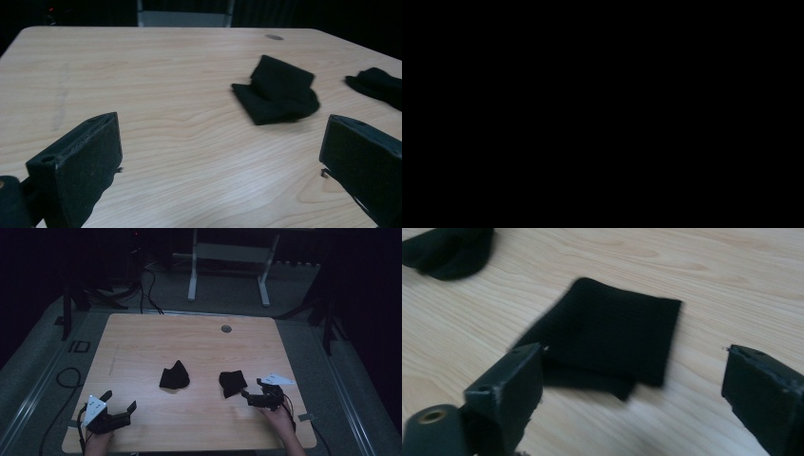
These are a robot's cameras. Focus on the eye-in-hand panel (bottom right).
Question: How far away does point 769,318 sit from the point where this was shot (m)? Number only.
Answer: 0.182

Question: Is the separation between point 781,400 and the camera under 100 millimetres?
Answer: Yep.

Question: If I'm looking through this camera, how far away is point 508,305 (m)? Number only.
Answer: 0.215

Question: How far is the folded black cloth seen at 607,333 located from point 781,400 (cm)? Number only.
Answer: 11.9

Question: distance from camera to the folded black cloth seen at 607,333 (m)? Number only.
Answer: 0.174

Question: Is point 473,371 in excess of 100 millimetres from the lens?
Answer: Yep.

